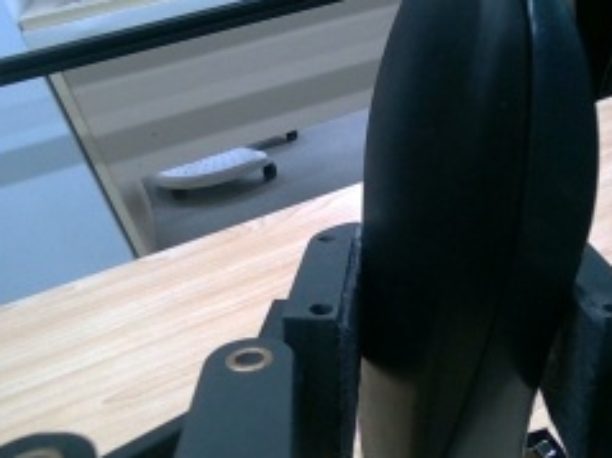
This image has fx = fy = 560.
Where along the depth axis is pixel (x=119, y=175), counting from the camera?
Its depth is about 1512 millimeters.
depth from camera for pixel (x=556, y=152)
Roughly 68 millimeters from the viewpoint.
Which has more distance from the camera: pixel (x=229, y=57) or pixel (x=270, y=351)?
Pixel (x=229, y=57) lies farther out.
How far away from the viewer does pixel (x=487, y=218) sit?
About 70 millimeters from the camera.
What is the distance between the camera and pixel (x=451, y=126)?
Roughly 70 millimeters.
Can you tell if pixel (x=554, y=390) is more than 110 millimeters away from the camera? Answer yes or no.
No.
